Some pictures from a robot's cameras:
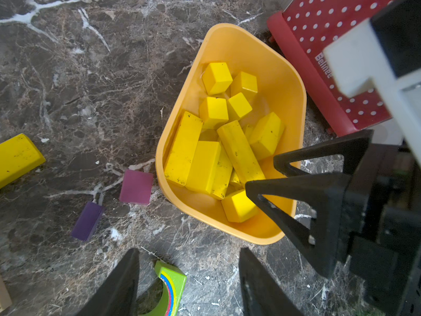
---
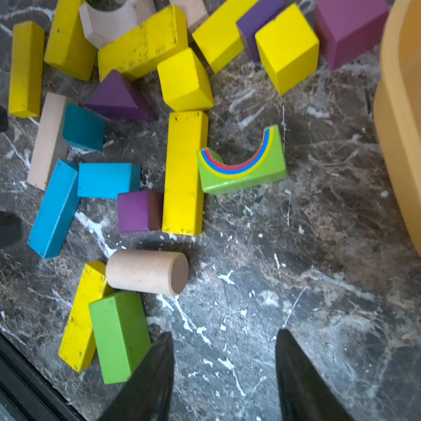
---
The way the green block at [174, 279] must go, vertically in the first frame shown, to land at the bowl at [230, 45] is up.
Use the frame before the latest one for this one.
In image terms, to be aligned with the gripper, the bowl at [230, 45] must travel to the left.
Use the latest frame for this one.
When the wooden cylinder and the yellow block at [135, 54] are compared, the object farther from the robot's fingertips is the yellow block.
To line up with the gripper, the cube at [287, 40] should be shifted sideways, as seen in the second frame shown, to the left.
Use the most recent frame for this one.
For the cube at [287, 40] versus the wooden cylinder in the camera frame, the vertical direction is up.
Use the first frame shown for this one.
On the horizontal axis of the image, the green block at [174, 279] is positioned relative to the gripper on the left.
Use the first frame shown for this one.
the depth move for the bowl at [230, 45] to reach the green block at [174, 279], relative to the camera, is closer
